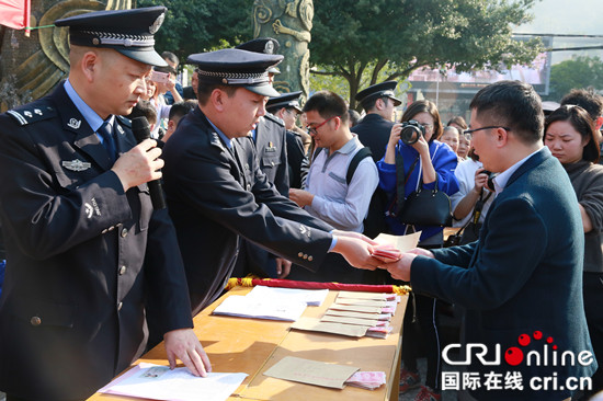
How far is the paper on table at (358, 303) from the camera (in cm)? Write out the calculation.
Edges: (334, 301), (390, 304)
Real size ≈ 26.4 cm
Apparent size = √((390 − 334)² + (304 − 301)²) = 56 px
Focal length ≈ 550 px
Distance from the camera = focal length × real size / apparent size = 550 × 26.4 / 56 = 259.3 cm
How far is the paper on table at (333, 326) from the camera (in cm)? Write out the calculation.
Edges: (293, 322), (366, 331)
Real size ≈ 30.7 cm
Apparent size = √((366 − 293)² + (331 − 322)²) = 74 px
Distance from the camera = focal length × real size / apparent size = 550 × 30.7 / 74 = 228.2 cm
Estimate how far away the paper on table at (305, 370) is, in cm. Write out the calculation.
Edges: (263, 374), (358, 368)
Real size ≈ 32.6 cm
Apparent size = √((358 − 263)² + (374 − 368)²) = 95 px
Distance from the camera = focal length × real size / apparent size = 550 × 32.6 / 95 = 188.7 cm
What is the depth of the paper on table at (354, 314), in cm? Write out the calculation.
Edges: (325, 313), (391, 317)
Real size ≈ 29.4 cm
Apparent size = √((391 − 325)² + (317 − 313)²) = 66 px
Distance from the camera = focal length × real size / apparent size = 550 × 29.4 / 66 = 245.0 cm
